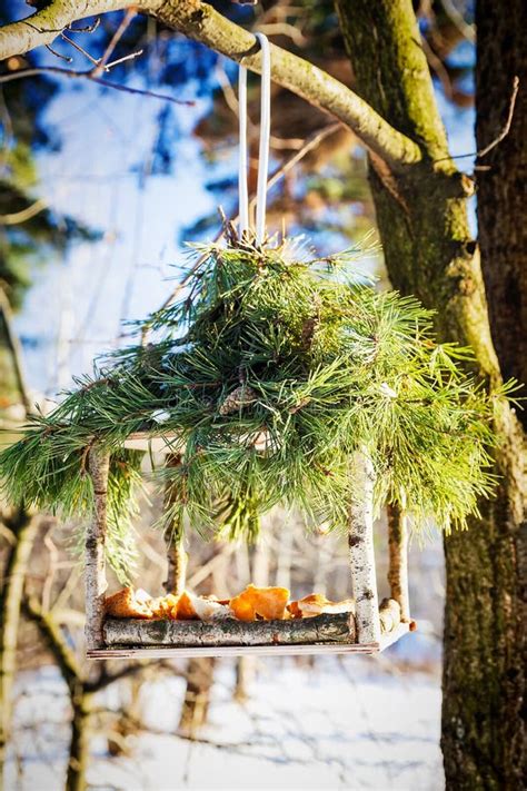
What's the length of the vector from the wooden platform seen at (249, 650) to the wooden frame seen at (257, 631), in cm? Reply in plain English.
=> Somewhere around 1.9 centimetres.
What's the range from the camera to the orange food piece seen at (319, 605), in cm? Reply in plain English.
=> Close to 114.0 centimetres.
From the camera's point of view, how much farther is the spot at (487, 634) than the wooden frame seen at (257, 631), in cm? Reply in plain English.
=> Something like 28.5 centimetres.
